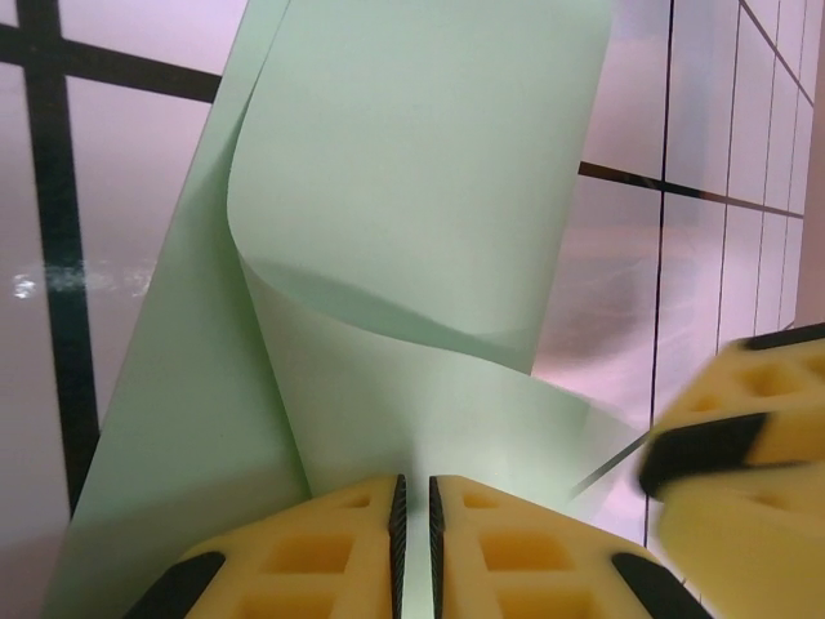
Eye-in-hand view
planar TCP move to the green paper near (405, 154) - Left 0.2 cm; up 5.6 cm.
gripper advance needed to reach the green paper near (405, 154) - 3.1 cm.
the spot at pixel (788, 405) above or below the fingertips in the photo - Above.
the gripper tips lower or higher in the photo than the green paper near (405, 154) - Lower.
